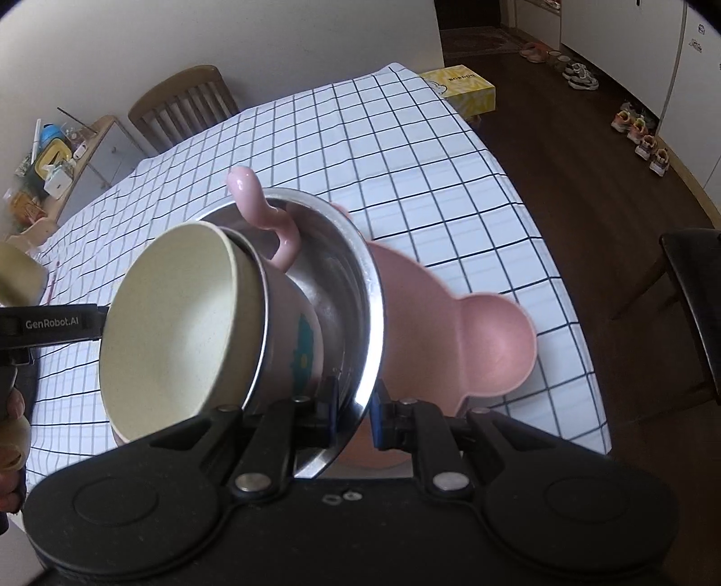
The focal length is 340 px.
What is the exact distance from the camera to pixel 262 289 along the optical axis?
0.126 m

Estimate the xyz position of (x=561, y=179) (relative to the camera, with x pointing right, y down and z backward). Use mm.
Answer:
(890, -550, -1168)

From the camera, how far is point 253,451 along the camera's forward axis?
6.8 centimetres

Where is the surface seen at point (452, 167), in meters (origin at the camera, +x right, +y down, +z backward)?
(0.118, -0.168, -0.368)

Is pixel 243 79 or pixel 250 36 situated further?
pixel 243 79

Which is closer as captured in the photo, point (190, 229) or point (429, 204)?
point (190, 229)

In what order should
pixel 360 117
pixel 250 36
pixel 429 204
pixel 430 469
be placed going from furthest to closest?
pixel 250 36, pixel 360 117, pixel 429 204, pixel 430 469

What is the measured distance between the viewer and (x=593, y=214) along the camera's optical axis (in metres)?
1.063

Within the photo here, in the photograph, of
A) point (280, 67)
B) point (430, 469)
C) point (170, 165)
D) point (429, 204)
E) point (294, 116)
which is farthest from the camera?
point (280, 67)

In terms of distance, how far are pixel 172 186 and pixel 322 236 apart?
507mm

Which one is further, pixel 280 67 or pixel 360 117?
pixel 280 67

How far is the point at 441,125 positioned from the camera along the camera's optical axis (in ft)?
1.334

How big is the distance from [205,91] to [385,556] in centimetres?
133.6

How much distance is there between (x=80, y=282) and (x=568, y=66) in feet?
8.740

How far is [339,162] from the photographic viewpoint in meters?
0.420

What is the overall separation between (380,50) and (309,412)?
1.332m

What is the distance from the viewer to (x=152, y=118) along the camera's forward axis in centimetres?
100.3

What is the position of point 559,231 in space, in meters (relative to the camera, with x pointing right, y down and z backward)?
(0.772, -0.289, -1.074)

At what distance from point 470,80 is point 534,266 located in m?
1.108

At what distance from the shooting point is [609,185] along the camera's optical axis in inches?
43.33

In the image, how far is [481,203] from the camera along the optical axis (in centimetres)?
33.6

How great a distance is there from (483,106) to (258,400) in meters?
1.303

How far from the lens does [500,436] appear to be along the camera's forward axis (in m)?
0.074
